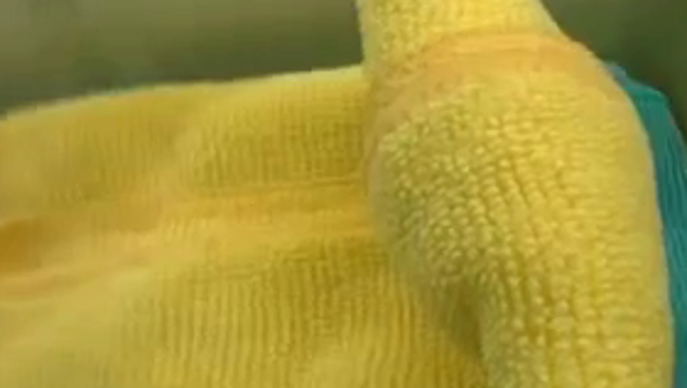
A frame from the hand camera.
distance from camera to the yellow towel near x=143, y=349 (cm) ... 12.6
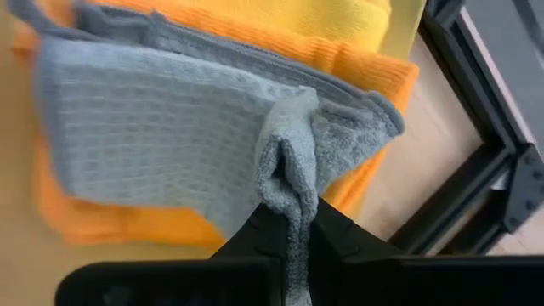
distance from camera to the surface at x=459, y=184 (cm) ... 24.5
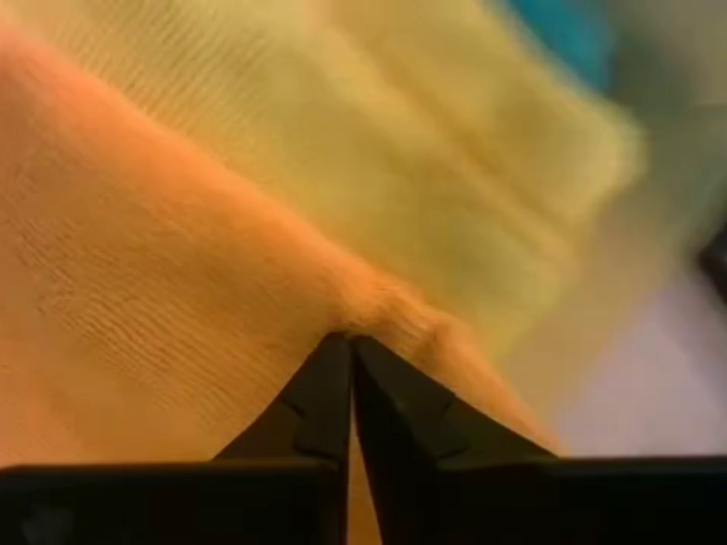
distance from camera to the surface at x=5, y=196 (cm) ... 10.4
